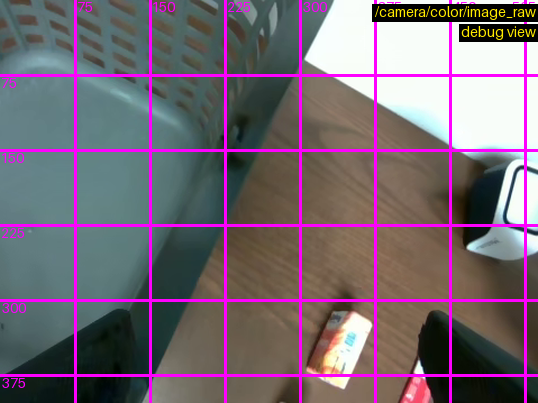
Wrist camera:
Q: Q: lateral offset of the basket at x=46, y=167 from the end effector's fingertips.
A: Left 8.1 in
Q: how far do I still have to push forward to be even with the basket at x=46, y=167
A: Roughly 9.4 in
